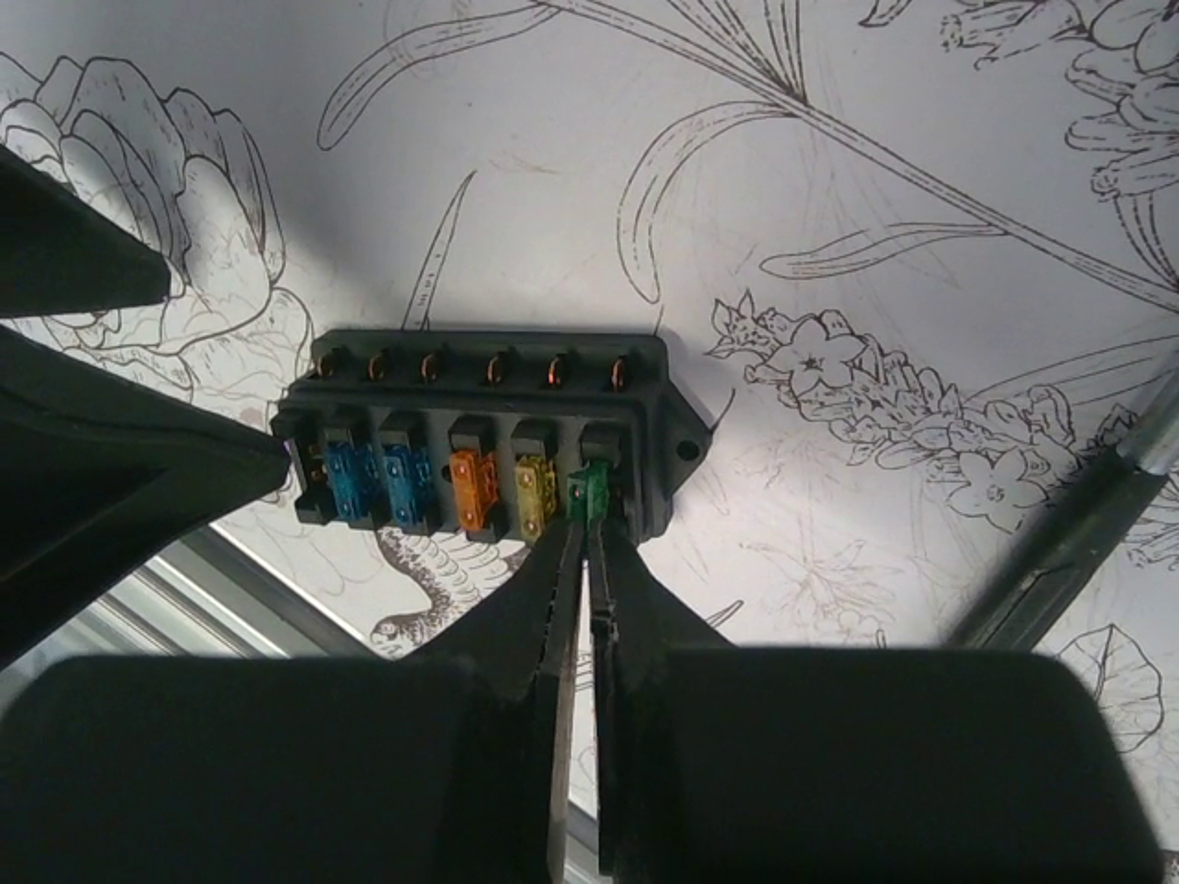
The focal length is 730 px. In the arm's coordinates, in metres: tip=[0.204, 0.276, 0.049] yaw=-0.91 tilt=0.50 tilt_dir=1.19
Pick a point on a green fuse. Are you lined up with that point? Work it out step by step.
Green fuse: pixel (586, 483)
Spot straight below the gripper: (581, 509)
Error right in the image ≈ 0.002 m
Error up in the image ≈ 0.007 m
Image right, in the arm's axes = (cos(yaw), sin(yaw)) = (cos(-0.91), sin(-0.91)) = (0.614, -0.790)
Image up, in the arm's axes = (-sin(yaw), cos(yaw)) = (0.790, 0.614)
Move = error right · image right + error up · image up = 0.002 · (0.614, -0.790) + 0.007 · (0.790, 0.614) = (0.007, 0.003) m
Target = tip + move = (0.204, 0.276) + (0.007, 0.003) = (0.211, 0.279) m
Distance to move = √(0.007² + 0.003²) = 0.008 m
Lined up (within 0.02 m)? 0.008 < 0.02, so yes
